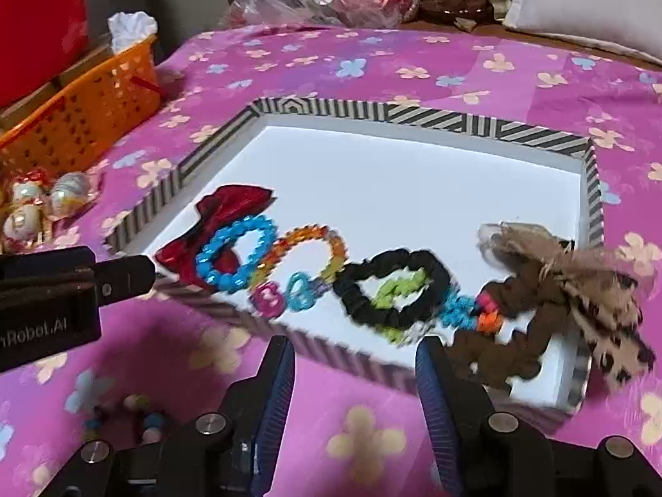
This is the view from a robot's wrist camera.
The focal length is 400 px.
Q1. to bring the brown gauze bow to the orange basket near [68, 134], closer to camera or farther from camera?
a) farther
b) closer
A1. a)

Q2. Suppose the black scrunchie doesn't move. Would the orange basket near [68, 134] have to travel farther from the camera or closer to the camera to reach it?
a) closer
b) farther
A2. a)

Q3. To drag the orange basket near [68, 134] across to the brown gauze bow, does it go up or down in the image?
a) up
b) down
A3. b)

